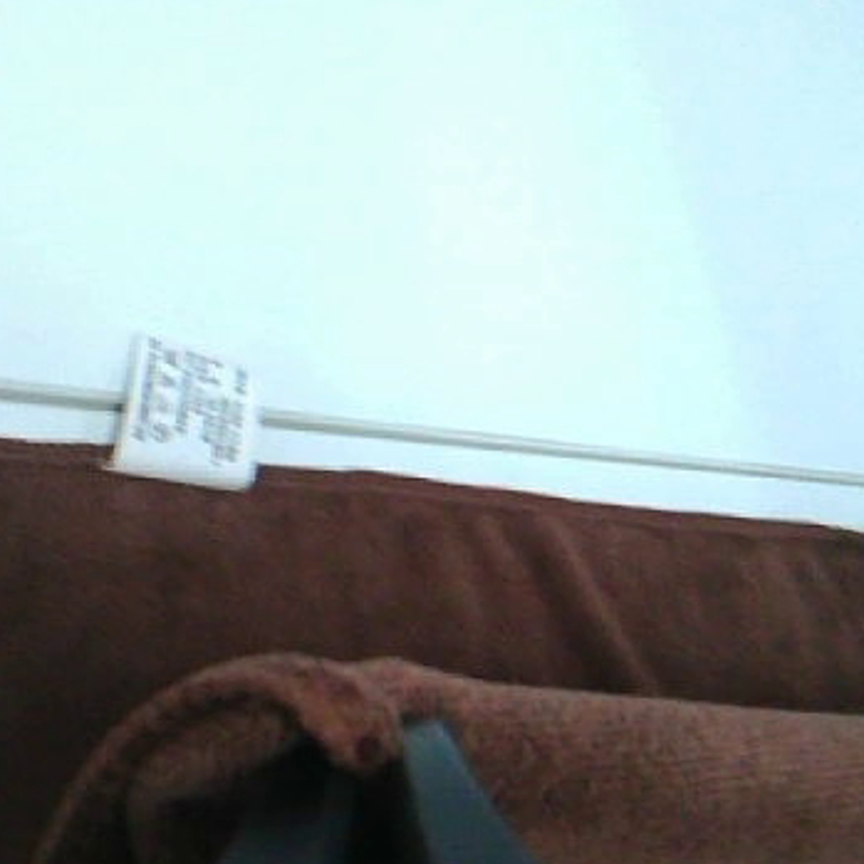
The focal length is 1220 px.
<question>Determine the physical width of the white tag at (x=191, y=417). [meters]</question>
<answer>approximately 0.026 meters</answer>
